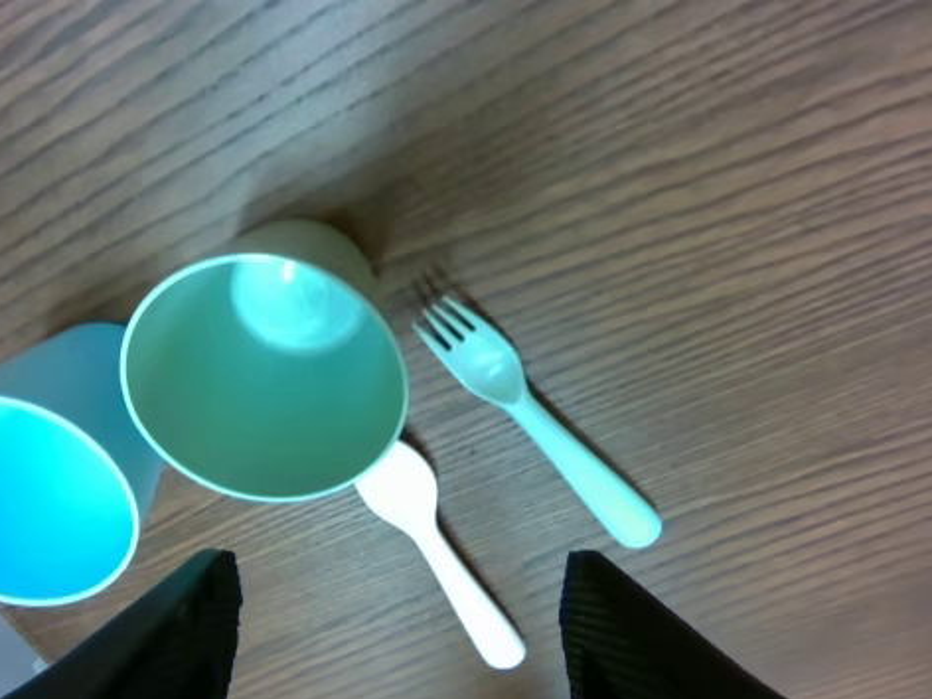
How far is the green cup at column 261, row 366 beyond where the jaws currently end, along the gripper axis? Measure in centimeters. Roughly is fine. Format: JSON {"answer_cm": 15}
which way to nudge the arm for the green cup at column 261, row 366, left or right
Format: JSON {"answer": "left"}
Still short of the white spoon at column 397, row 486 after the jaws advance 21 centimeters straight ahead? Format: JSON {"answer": false}
